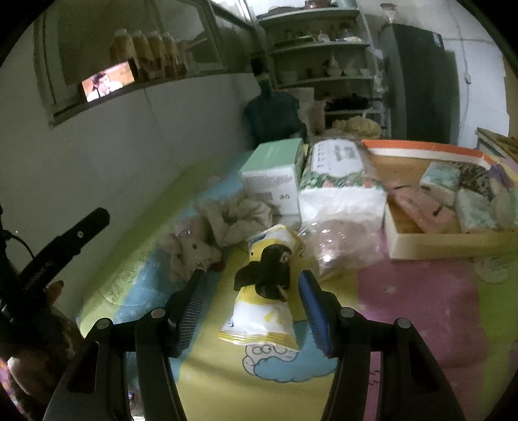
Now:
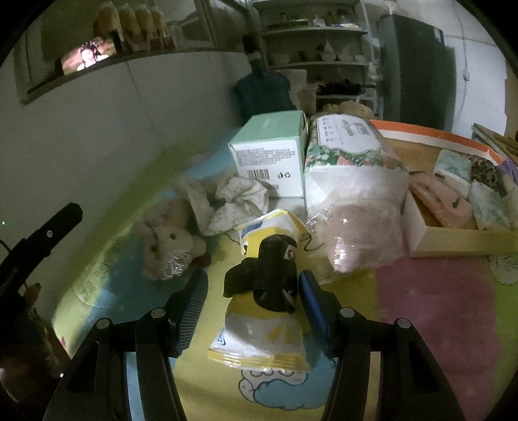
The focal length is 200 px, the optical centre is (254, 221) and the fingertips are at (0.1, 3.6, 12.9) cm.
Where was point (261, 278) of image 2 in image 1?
[261, 276]
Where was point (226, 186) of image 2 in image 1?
[237, 206]
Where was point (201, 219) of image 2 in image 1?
[217, 233]
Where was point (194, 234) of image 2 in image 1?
[211, 245]
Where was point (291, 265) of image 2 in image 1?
[285, 267]
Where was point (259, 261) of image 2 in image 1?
[260, 263]
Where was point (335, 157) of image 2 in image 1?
[321, 181]
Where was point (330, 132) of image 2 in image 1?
[322, 159]
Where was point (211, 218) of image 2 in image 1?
[225, 232]
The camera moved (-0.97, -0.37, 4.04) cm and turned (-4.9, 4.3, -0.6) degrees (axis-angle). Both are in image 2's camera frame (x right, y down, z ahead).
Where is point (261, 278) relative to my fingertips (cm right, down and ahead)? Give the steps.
Same point in image 1: (261, 276)
Lens distortion: small
Without the rotation = (261, 276) rotated by (4.9, -4.3, 0.6) degrees = (246, 258)
Disparity in y = 258 − 278 = -20 px
Pixels from centre = 258 − 221 = 37 px
Depth = (focal length × move down − pixels from centre × move ahead) / disparity = (200 × (-0.37) − 37 × 4.04) / (-20) = (-74 − 149.48) / (-20) = -223.48 / (-20) = 11.2 cm
Right of the camera = (x − centre x) × depth / focal length = (261 − 254) × 11.2 / 200 = 0.4 cm
Down from the camera = (y − centre y) × depth / focal length = (278 − 221) × 11.2 / 200 = 3.2 cm
Offset = (right, down, depth) − fingertips = (0.4, 3.2, 11.2) − (0.1, 3.6, 12.9) = (0.3, -0.4, -1.7) cm
Would closing now pinch that exact spot? yes
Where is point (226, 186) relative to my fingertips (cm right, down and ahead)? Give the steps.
Same point in image 1: (237, 206)
Lens distortion: small
Without the rotation = (237, 206) rotated by (4.9, -4.3, 0.6) degrees = (222, 188)
Disparity in x = 222 − 226 = -4 px, too small to triangulate
Depth by eye ≈ 18.4 cm
Right of the camera = (x − centre x) × depth / focal length = (226 − 254) × 18.4 / 200 = -2.6 cm
Down from the camera = (y − centre y) × depth / focal length = (186 − 221) × 18.4 / 200 = -3.2 cm
Offset = (right, down, depth) − fingertips = (-2.6, -3.2, 18.4) − (0.1, 3.6, 12.9) = (-2.7, -6.8, 5.5) cm
Would closing now pinch that exact spot? no
